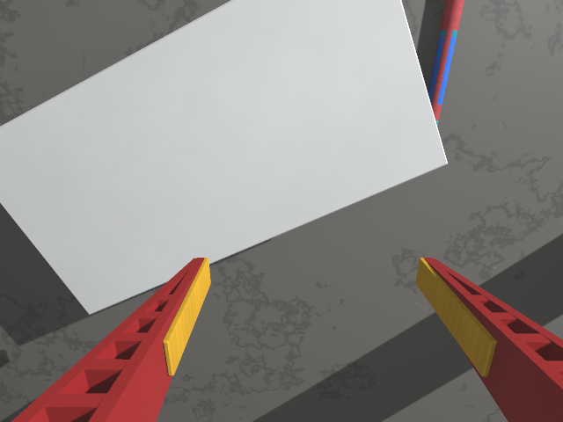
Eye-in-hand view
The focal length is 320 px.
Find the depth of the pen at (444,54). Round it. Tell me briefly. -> Estimated at 18 centimeters.
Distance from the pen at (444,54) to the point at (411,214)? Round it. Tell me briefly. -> Roughly 10 centimeters.
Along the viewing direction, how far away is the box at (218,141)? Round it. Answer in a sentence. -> The depth is 15 centimeters.
